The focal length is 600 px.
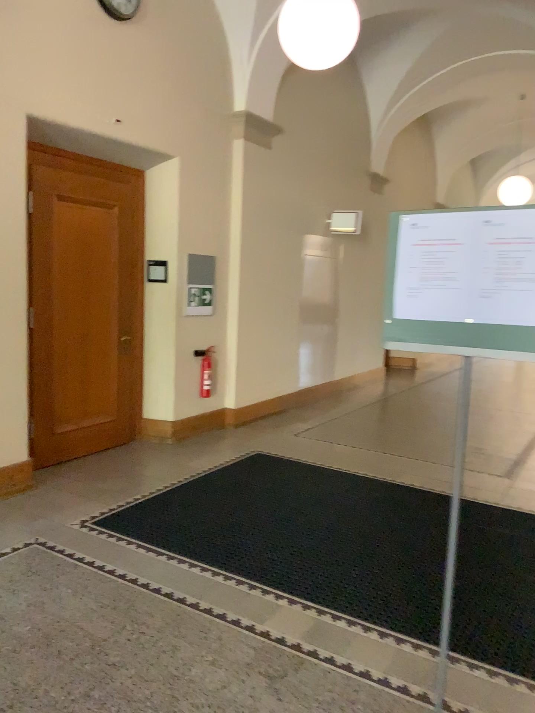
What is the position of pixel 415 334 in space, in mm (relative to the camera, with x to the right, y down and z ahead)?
(421, -41, 1684)

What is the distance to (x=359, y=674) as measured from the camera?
2467mm

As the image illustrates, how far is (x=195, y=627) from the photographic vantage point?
2.74m

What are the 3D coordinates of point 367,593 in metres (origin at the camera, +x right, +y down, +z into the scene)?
(0.53, 1.27, 3.10)

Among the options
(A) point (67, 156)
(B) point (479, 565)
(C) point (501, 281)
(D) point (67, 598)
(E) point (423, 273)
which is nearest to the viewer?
(C) point (501, 281)

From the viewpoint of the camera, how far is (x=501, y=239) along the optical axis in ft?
5.07

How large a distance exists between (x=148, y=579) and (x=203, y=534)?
0.61 meters

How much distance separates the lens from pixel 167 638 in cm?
265

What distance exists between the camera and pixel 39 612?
2789 mm

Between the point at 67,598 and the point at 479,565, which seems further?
the point at 479,565

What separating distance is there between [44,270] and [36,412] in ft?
3.55

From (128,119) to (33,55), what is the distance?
0.88 meters

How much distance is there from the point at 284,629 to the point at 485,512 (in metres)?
2.20

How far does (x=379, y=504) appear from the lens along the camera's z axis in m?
4.34

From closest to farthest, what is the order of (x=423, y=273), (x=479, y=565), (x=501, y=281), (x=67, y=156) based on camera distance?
(x=501, y=281) → (x=423, y=273) → (x=479, y=565) → (x=67, y=156)

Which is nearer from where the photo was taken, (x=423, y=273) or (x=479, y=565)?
(x=423, y=273)

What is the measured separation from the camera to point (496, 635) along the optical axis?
2783mm

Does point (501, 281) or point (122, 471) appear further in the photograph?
point (122, 471)

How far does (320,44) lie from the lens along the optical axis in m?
3.56

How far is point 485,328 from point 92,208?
13.5ft

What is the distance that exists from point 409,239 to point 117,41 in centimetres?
392

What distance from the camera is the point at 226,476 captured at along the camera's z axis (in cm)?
480

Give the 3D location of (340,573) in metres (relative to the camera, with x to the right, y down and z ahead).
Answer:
(0.41, 1.25, 3.30)
